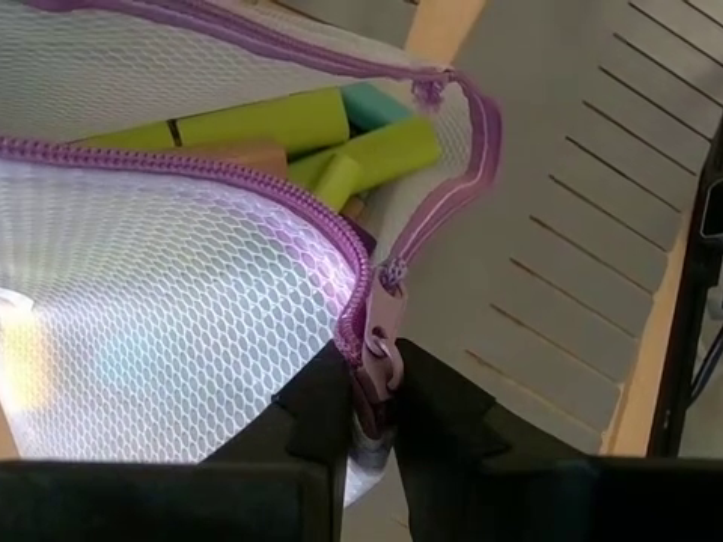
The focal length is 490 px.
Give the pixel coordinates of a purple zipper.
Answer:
(354, 259)

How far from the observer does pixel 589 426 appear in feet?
0.978

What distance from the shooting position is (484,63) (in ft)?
1.078

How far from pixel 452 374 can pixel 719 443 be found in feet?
1.019

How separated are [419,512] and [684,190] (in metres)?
0.360

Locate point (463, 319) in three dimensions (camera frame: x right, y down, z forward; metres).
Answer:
(0.058, 0.028, 0.288)

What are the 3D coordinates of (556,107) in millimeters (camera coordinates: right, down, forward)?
(129, -109, 338)

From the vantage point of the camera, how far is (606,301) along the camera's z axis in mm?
319

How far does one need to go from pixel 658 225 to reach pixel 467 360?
0.171 m

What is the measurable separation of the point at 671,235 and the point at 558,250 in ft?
0.295

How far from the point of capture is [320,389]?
3.02 inches

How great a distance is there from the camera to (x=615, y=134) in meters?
0.347

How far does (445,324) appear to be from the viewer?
0.284 m

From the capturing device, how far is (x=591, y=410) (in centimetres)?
30.0

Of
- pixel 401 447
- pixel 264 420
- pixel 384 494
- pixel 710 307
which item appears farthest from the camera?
pixel 710 307

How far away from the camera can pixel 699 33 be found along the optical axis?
0.390 meters

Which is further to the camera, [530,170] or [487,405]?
[530,170]

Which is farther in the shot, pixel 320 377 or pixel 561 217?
pixel 561 217
